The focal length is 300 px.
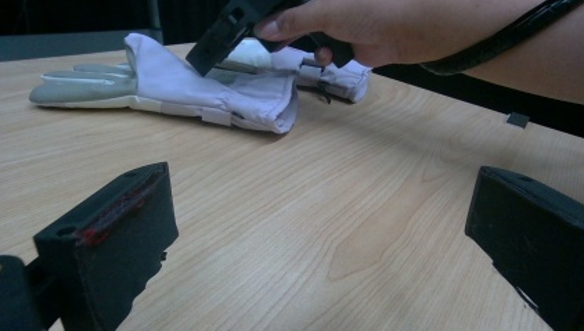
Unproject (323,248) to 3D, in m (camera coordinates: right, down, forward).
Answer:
(0.018, 0.048, 0.172)

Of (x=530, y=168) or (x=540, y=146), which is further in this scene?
(x=540, y=146)

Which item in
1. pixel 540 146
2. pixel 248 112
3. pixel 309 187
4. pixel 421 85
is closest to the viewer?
pixel 309 187

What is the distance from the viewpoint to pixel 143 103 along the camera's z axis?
278mm

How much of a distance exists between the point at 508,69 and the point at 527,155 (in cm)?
12.8

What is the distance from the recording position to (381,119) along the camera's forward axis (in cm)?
33.8

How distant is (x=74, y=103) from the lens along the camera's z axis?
276 millimetres

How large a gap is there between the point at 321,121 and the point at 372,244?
16.8 centimetres

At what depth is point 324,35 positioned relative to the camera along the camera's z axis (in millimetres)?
267

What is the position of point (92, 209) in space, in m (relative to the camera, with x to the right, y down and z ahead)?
(-0.041, 0.009, 0.062)

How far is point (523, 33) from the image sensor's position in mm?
196

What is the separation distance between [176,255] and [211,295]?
0.103 ft

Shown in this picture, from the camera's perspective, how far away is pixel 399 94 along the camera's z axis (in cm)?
41.2

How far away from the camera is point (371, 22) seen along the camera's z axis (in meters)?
0.230

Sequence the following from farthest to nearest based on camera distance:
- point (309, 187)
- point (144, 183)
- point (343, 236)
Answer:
point (309, 187)
point (343, 236)
point (144, 183)

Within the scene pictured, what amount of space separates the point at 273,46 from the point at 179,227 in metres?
0.195

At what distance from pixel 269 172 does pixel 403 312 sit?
0.428 ft

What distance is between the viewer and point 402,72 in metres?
0.482

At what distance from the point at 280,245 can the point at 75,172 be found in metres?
0.153

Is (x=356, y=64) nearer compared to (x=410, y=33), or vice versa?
(x=410, y=33)

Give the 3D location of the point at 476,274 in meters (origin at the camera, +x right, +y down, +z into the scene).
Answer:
(0.104, 0.061, 0.168)

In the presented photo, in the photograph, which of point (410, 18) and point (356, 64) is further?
point (356, 64)

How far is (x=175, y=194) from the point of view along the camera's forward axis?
19.7 cm
